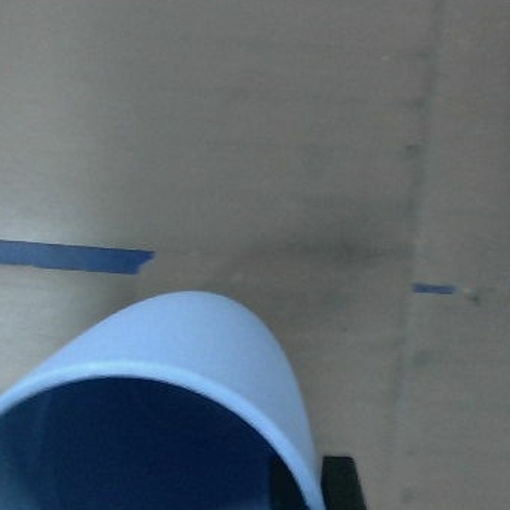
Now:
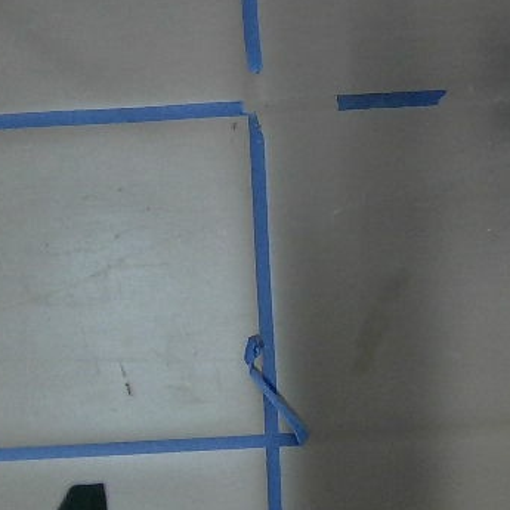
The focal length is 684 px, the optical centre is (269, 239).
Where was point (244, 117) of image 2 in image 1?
out of view
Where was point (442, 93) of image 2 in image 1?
[147, 257]
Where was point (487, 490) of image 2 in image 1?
out of view
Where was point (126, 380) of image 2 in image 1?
out of view
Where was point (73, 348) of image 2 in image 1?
out of view
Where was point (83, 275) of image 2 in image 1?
out of view
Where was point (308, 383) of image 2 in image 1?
out of view
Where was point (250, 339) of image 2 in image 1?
out of view
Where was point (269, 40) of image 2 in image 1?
out of view
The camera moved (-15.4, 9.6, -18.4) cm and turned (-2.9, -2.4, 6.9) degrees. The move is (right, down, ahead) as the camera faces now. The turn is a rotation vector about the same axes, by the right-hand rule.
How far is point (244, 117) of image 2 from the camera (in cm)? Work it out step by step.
Same point in image 1: out of view, so can't triangulate
Estimated depth ≈ 46.4 cm
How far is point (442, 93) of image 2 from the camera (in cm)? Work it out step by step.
Same point in image 1: (147, 257)
Lens distortion: small
With the camera's turn undone = (147, 257) rotated by (2.9, 2.4, -6.9) degrees = (177, 235)
Parallax in x = 177 − 442 = -265 px
Pixels from centre = 177 − 269 = -92 px
Depth = (focal length × move right − pixels from centre × move ahead) / parallax = (684 × (-15.4) − (-92) × (-18.4)) / (-265) = (-10533.6 − 1692.8) / (-265) = -12226.4 / (-265) = 46.1 cm
